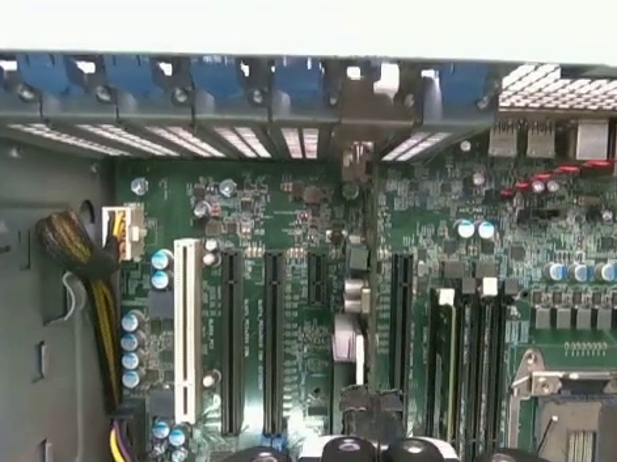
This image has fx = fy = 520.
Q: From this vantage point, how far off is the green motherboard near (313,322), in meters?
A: approx. 0.25 meters
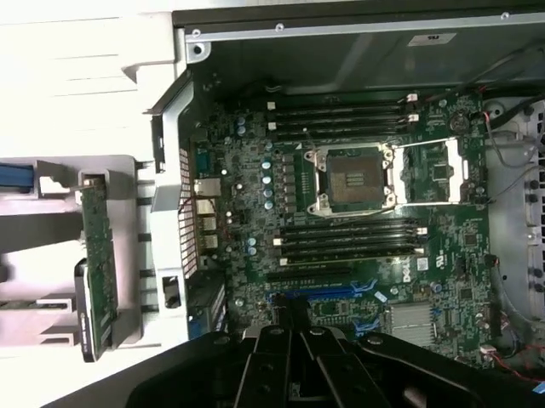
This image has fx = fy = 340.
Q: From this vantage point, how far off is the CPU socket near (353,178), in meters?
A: approx. 0.35 meters
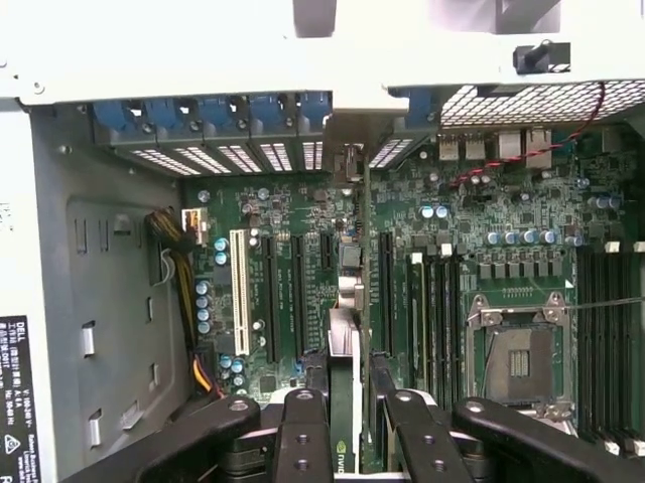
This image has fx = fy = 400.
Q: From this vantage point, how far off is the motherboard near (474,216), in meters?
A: approx. 0.28 meters
